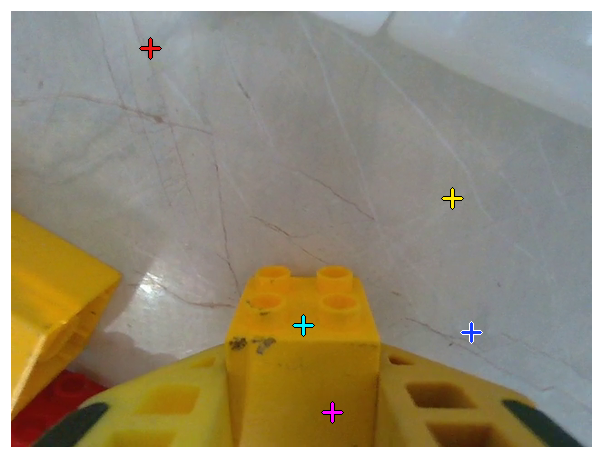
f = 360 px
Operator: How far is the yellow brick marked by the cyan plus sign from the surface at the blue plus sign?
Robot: approximately 5.9 centimeters
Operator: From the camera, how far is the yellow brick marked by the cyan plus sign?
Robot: approximately 7.4 centimeters
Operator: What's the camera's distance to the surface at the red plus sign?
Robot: approximately 8.7 centimeters
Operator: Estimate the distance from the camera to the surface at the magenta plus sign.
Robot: approximately 7.3 centimeters
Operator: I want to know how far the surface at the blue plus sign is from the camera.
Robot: approximately 10.4 centimeters
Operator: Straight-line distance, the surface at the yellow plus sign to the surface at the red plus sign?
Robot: approximately 8.5 centimeters
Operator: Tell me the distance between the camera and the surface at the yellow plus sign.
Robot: approximately 9.4 centimeters
